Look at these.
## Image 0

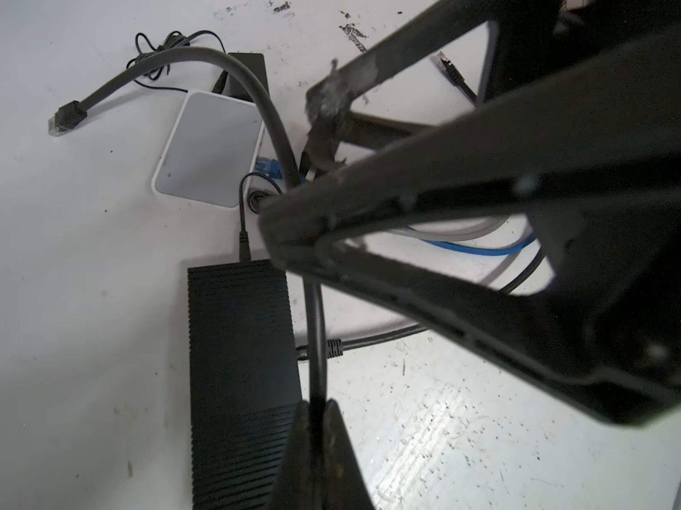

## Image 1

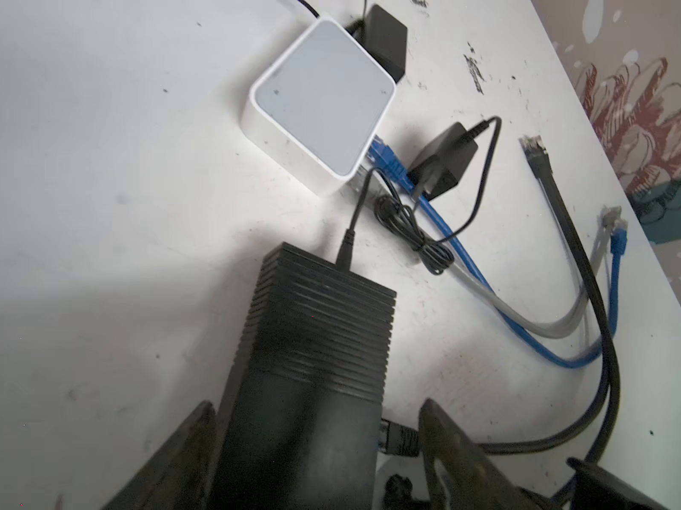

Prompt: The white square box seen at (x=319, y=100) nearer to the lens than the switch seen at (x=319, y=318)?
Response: no

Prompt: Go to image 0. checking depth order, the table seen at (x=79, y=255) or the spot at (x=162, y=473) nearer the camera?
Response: the spot at (x=162, y=473)

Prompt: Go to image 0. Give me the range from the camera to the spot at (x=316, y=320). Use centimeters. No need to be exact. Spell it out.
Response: nine centimetres

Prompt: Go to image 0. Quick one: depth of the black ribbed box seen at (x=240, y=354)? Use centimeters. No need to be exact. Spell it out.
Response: eighteen centimetres

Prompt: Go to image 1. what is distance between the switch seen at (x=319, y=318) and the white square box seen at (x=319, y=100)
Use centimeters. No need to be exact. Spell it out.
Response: twelve centimetres

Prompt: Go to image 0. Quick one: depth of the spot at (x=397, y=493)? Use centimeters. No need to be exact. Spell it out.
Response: twenty centimetres

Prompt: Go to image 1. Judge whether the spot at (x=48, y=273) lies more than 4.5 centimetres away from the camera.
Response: yes

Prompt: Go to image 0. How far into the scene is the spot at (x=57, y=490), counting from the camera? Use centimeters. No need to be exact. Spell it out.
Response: fifteen centimetres

